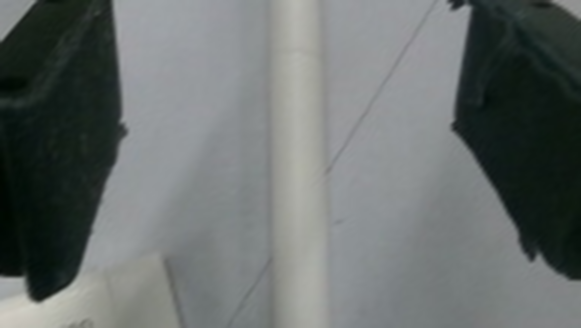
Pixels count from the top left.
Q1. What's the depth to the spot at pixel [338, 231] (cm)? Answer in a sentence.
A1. The distance between the lens and the spot at pixel [338, 231] is 15.6 cm.

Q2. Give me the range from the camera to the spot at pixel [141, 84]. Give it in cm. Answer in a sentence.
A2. The range from the camera to the spot at pixel [141, 84] is 15.9 cm.

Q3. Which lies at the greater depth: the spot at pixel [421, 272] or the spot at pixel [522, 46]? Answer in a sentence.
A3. Between the spot at pixel [522, 46] and the spot at pixel [421, 272], the one that lies farther from the camera is the spot at pixel [421, 272].

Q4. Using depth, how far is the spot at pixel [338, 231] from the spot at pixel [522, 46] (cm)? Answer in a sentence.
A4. distance from the spot at pixel [338, 231] to the spot at pixel [522, 46] is roughly 7.3 cm

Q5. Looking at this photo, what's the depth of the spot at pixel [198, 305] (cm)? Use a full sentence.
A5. The distance between the camera and the spot at pixel [198, 305] comes out to 15.2 cm.

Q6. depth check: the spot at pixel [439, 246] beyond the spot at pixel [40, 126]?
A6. Yep

